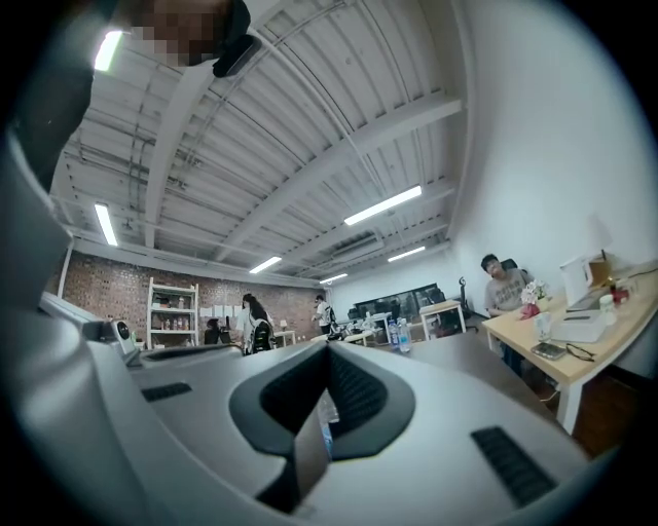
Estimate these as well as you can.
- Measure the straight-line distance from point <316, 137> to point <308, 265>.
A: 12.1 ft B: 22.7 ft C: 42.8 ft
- A: 12.1 ft
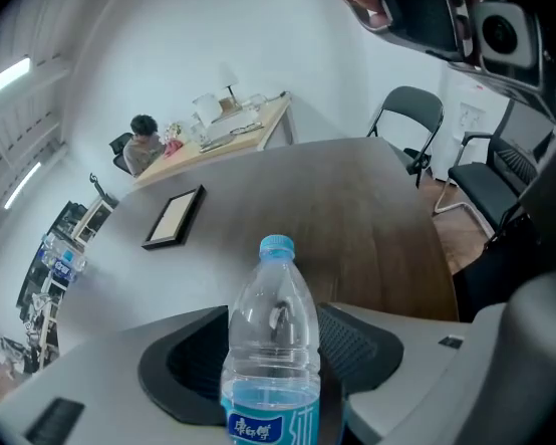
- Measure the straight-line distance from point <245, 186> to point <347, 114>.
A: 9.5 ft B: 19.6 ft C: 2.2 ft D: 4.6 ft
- D: 4.6 ft
